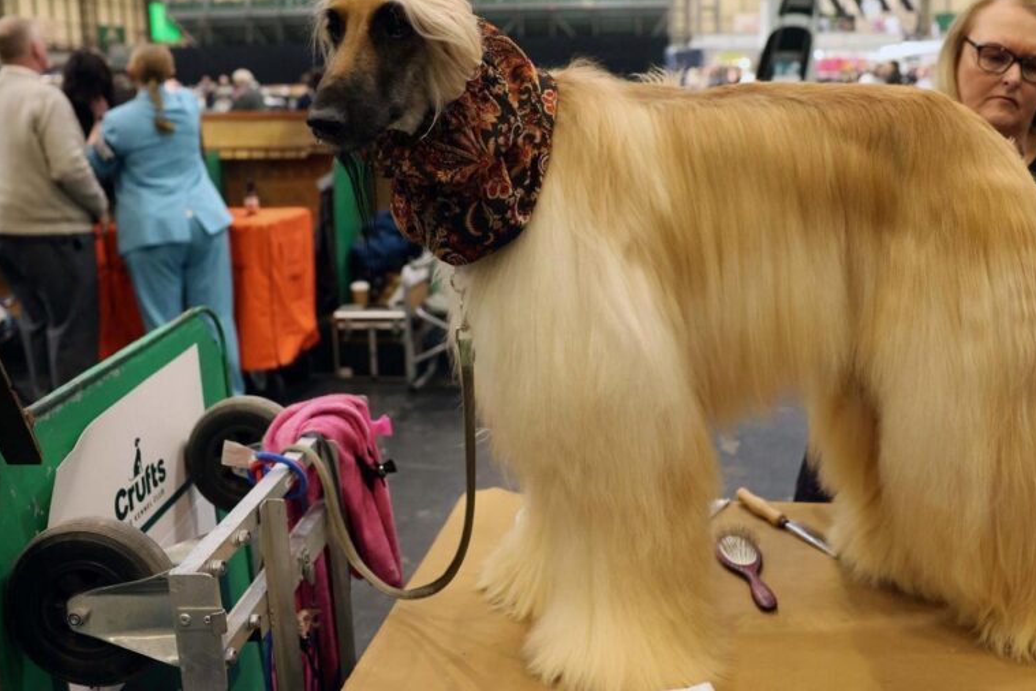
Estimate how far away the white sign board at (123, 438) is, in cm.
168.6
